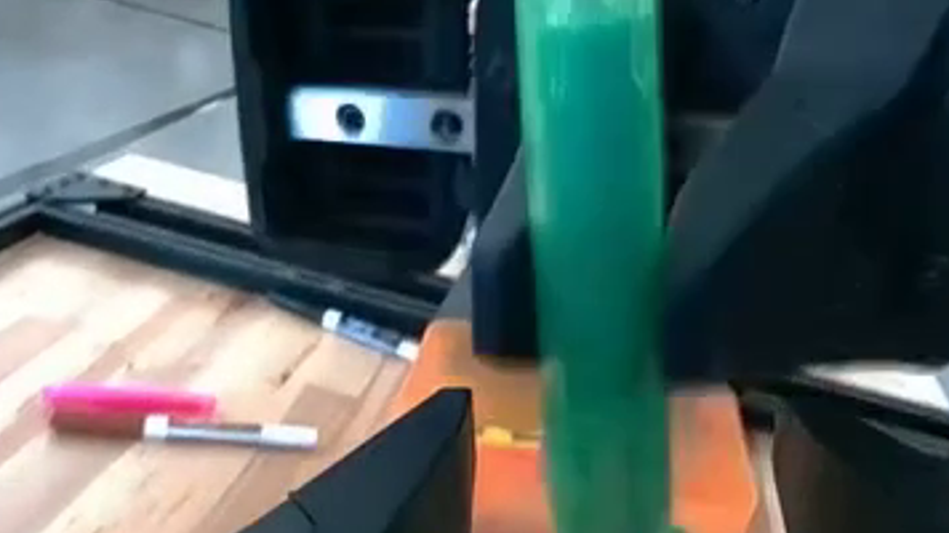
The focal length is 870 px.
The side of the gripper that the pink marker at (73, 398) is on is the left.
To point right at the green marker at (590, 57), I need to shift 1 cm left and 5 cm up.
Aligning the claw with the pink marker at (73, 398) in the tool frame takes 27 cm left and 16 cm down.
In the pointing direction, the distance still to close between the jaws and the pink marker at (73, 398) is 31 cm.
